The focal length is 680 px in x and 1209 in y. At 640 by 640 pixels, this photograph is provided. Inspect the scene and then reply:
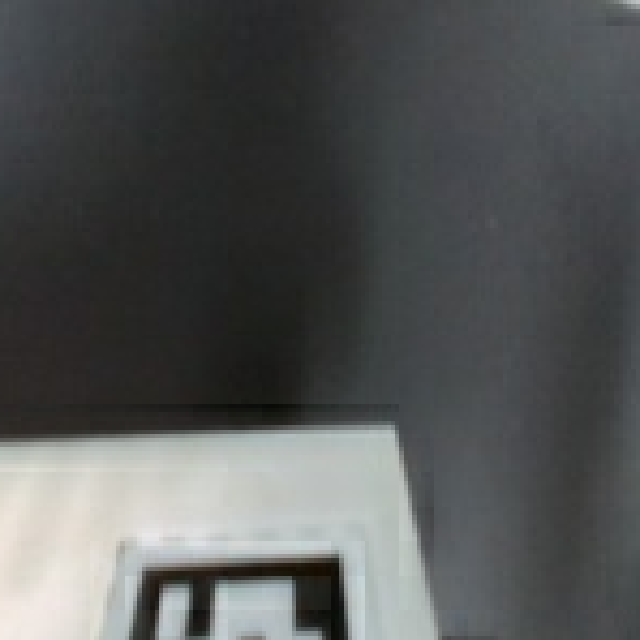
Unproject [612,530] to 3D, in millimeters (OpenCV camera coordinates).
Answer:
(46, 19, 108)

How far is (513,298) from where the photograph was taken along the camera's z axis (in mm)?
99

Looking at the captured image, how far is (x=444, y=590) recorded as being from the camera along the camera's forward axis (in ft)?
0.35

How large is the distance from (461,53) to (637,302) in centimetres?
3.4

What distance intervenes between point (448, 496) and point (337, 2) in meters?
0.04

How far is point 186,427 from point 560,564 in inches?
2.35

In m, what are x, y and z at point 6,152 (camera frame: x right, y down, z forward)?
(-0.042, -0.013, 0.091)

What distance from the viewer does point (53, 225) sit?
9.3cm

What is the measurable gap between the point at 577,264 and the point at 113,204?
6.6cm

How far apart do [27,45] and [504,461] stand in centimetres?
7.6

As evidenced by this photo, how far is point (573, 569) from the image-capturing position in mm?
109

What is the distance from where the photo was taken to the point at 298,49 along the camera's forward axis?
9.1 centimetres

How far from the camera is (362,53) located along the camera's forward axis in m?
0.09

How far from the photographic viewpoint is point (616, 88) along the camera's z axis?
9.4cm

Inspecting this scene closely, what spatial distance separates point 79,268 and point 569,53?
6.9cm

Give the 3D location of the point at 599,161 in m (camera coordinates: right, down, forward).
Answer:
(0.039, -0.012, 0.096)

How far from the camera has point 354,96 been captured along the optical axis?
0.09 metres

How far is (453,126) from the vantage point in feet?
0.31
